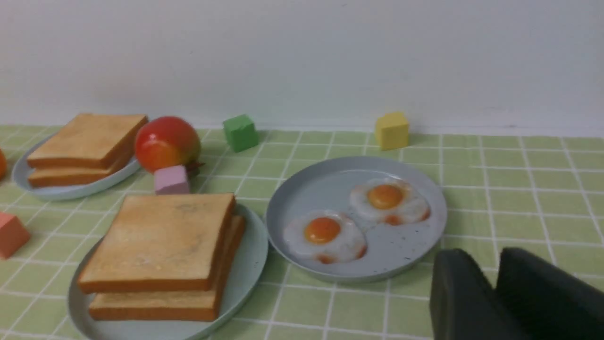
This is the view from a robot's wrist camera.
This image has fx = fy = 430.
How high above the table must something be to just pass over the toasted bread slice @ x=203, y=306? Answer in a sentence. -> It reaches 21 millimeters.
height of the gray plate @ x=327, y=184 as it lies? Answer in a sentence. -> I'd say 20 millimeters.
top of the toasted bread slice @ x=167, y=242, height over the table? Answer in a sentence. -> It reaches 46 millimeters.
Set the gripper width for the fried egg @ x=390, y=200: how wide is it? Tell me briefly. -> Somewhere near 82 millimeters.
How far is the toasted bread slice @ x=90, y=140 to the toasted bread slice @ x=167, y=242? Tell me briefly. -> Roughly 275 millimeters in a straight line.
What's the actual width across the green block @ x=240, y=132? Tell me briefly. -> The green block @ x=240, y=132: about 43 millimeters.
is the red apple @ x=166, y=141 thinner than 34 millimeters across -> nope
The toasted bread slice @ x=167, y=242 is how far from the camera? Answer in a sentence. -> The camera is 399 millimeters from the toasted bread slice @ x=167, y=242.
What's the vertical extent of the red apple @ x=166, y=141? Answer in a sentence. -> I'd say 75 millimeters.
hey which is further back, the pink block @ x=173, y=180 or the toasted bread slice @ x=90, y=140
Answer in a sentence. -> That's the toasted bread slice.
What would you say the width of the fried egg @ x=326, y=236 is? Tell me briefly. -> Approximately 82 millimeters.
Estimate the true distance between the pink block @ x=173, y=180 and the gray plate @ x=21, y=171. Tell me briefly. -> Best guess: 256 millimeters.
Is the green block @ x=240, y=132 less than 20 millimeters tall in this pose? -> nope
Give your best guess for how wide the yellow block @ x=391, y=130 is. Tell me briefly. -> The yellow block @ x=391, y=130: about 44 millimeters.
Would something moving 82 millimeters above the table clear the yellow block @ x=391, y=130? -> yep
